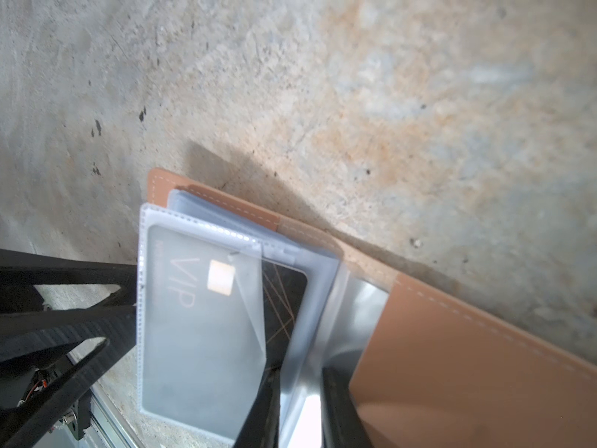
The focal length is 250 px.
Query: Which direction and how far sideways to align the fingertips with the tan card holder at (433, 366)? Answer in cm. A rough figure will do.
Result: 4 to the right
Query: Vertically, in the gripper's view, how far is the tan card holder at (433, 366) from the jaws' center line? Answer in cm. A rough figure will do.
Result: 3 up
